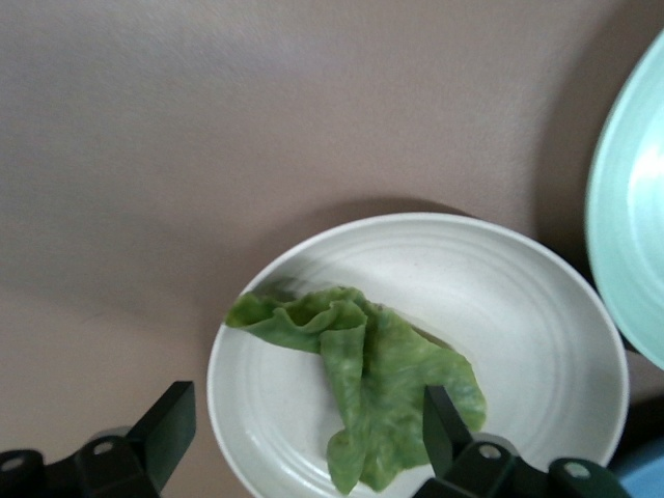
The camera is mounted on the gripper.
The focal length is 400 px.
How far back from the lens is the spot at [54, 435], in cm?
24.9 centimeters from the camera.

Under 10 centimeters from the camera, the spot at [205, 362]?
No.

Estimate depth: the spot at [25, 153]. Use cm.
The depth is 19.2 centimeters.

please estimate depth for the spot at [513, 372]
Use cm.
About 20.1 centimeters.

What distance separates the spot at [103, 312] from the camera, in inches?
I'd say 8.6 inches.

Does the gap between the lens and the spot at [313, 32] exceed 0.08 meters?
Yes.

